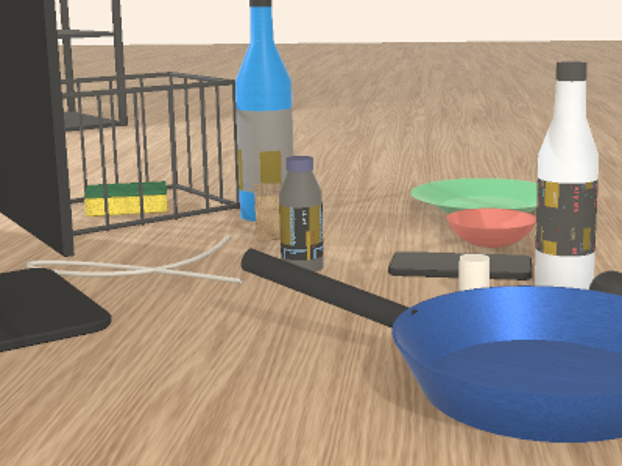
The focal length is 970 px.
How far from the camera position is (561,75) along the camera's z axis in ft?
3.085

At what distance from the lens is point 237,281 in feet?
3.403

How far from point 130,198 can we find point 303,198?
0.398 meters

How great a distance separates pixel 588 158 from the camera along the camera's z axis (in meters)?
0.943

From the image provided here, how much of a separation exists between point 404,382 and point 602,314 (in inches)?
7.56

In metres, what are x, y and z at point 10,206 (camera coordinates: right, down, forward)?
(-0.256, -0.023, 0.836)

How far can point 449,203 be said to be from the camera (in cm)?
137.6

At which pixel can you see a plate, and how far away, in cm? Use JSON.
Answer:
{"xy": [479, 194], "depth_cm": 142.3}

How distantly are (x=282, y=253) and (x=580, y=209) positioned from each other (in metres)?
0.327

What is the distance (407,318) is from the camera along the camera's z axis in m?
0.793

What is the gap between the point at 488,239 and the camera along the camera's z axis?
1133 mm

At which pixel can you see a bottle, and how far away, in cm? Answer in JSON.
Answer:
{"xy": [301, 215], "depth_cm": 105.4}

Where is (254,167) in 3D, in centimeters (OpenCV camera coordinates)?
(-7.4, -8.8, 129.4)

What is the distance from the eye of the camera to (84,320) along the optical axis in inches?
35.69

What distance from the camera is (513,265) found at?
1.050 meters
